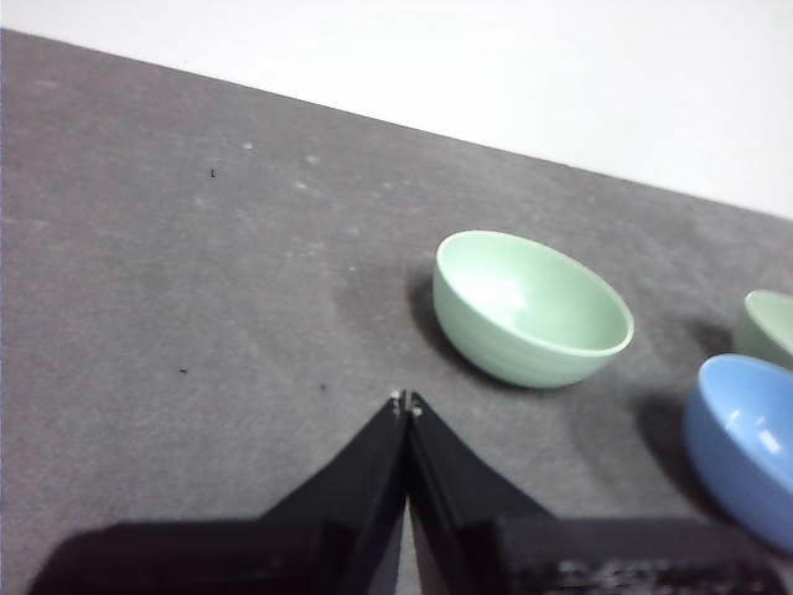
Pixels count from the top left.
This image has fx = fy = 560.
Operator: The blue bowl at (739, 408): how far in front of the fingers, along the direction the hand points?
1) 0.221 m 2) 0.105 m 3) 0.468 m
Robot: 1
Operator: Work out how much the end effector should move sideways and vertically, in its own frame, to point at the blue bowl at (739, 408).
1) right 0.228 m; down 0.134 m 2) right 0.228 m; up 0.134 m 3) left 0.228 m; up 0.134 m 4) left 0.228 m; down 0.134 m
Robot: 1
